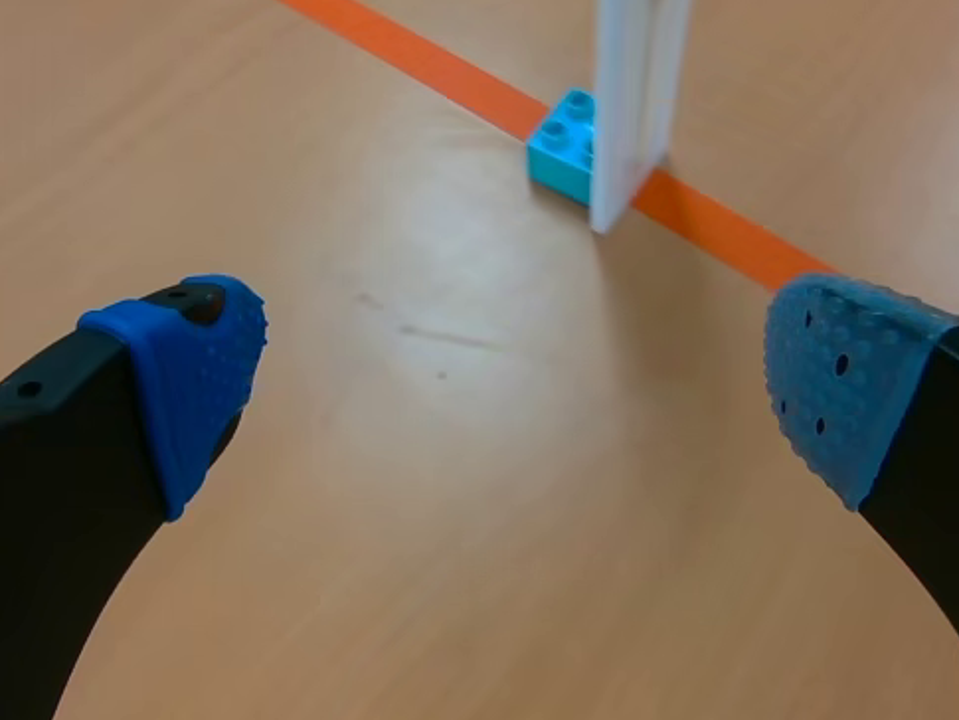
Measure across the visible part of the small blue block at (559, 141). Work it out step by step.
Physical size ≈ 3.3 cm
Endpoints: (557, 191), (562, 100)
Size in pixels = √((562 − 557)² + (191 − 100)²) = 91 px
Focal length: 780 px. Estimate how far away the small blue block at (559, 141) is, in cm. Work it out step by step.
Distance from the camera = focal length × physical size / size in pixels = 780 × 3.3 / 91 = 28.3 cm
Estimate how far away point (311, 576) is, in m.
0.220
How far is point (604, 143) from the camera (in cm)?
23.1
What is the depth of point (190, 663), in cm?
21.2
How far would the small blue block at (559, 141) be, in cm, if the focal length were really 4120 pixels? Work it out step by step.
Distance from the camera = focal length × physical size / size in pixels = 4120 × 3.3 / 91 = 149.4 cm
